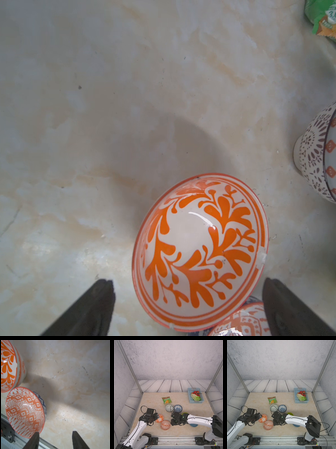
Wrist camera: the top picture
With respect to the gripper tips, the lateral displacement of the leaf-patterned orange bowl at (x=199, y=250) is 0.7 inches right.
To be level with the leaf-patterned orange bowl at (x=199, y=250), the gripper must still advance 2.8 inches.
